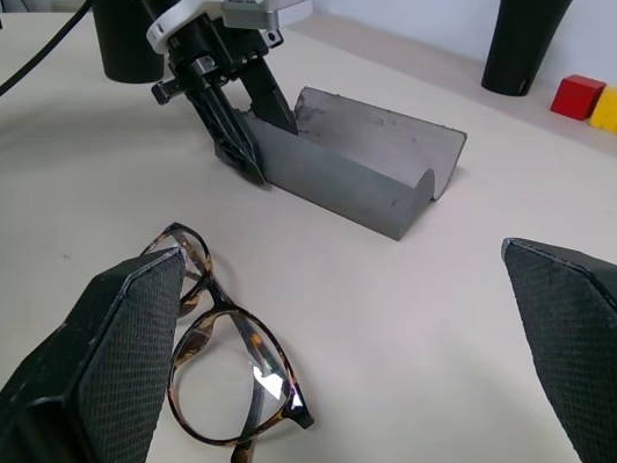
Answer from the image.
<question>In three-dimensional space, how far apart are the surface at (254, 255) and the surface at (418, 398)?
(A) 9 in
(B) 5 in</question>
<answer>B</answer>
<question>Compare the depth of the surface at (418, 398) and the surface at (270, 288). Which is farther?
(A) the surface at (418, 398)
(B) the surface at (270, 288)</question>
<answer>B</answer>
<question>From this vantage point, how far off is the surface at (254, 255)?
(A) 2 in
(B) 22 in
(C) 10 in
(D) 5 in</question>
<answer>C</answer>
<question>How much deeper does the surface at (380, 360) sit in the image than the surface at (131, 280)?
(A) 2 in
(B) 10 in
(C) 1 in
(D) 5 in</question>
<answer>D</answer>
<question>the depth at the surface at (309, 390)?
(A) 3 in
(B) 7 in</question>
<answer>B</answer>
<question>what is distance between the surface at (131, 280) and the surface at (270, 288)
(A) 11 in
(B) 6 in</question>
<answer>B</answer>
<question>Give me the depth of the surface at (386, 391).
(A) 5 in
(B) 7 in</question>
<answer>B</answer>
